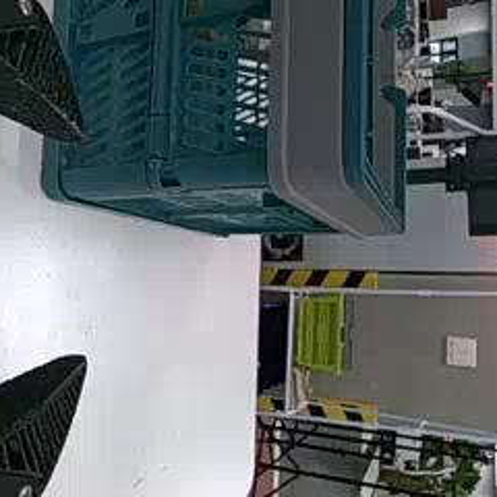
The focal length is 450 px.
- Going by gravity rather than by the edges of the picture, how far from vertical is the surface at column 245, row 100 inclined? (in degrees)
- ~2°.
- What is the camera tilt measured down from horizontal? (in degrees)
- ~23°.
